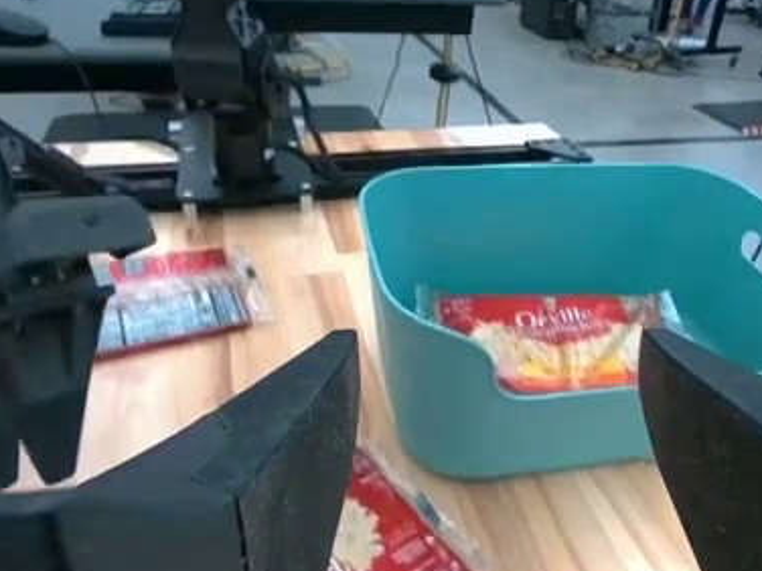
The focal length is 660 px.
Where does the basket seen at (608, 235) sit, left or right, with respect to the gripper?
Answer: right
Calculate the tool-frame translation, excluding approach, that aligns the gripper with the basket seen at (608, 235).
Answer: right 11.6 cm and down 11.9 cm
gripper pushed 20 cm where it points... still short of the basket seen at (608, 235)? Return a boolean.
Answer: true
